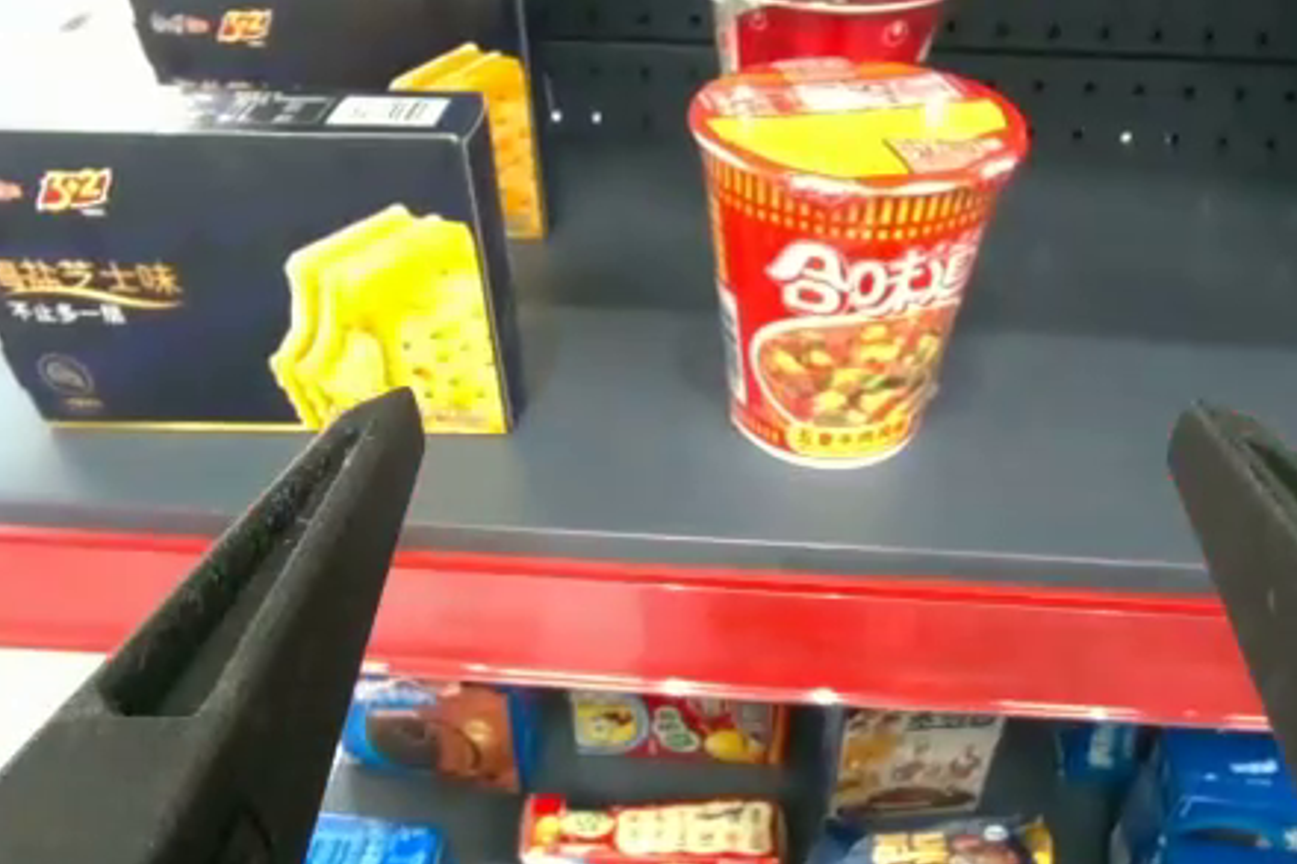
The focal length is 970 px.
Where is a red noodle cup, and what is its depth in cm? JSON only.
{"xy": [859, 154], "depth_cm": 24.1}
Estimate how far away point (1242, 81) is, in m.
0.439
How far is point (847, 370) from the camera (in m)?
0.270
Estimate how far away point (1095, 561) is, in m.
0.274
